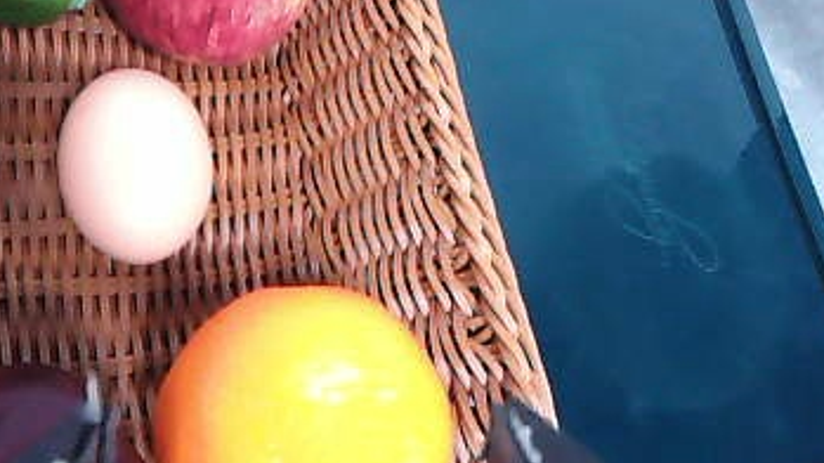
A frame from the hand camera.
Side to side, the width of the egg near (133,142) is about 4.3 cm.
